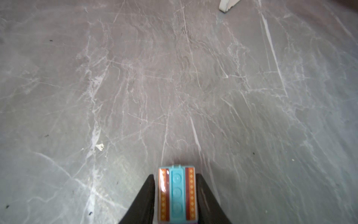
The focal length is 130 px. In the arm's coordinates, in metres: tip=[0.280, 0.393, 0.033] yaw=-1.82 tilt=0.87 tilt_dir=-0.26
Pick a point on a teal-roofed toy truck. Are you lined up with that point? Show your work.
Teal-roofed toy truck: at (176, 193)
Going straight down, the gripper lands at: (173, 180)
Gap right in the picture ≈ 0.002 m
Gap up in the picture ≈ -0.006 m
Picture right, in the arm's axes = (cos(yaw), sin(yaw)) = (cos(-1.82), sin(-1.82)) = (-0.247, -0.969)
Picture up, in the arm's axes = (-sin(yaw), cos(yaw)) = (0.969, -0.247)
Move = gap right × picture right + gap up × picture up = 0.002 × (-0.247, -0.969) + (-0.006) × (0.969, -0.247) = (-0.006, 0.000) m
Goal = tip + move = (0.280, 0.393) + (-0.006, 0.000) = (0.274, 0.393) m
Length of the move = √((-0.006)² + 0.000²) = 0.006 m
Lined up (within 0.02 m)? 0.006 < 0.02, so yes
